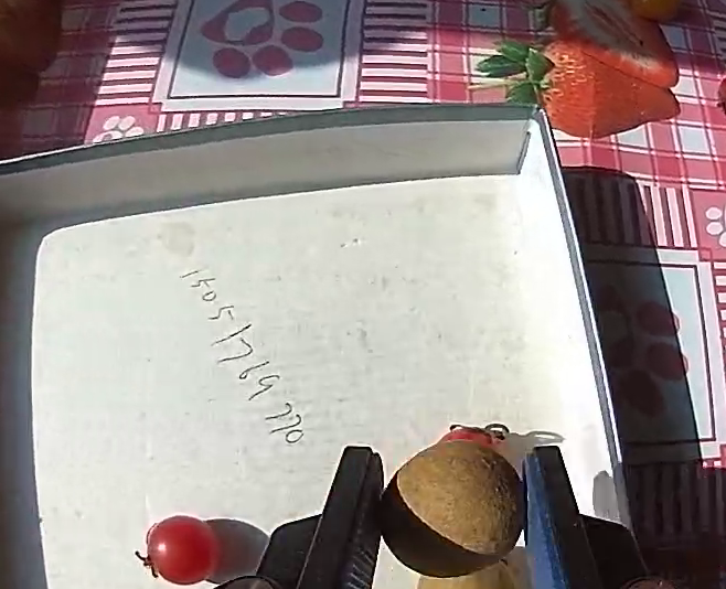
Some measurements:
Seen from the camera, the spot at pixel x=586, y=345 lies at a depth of 174 millimeters.
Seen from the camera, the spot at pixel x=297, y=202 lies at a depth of 219 millimeters.
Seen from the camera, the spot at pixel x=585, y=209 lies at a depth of 221 millimeters.
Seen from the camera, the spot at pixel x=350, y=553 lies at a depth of 87 millimeters.
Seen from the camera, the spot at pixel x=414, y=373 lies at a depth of 202 millimeters.
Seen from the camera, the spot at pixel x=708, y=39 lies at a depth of 248 millimeters.
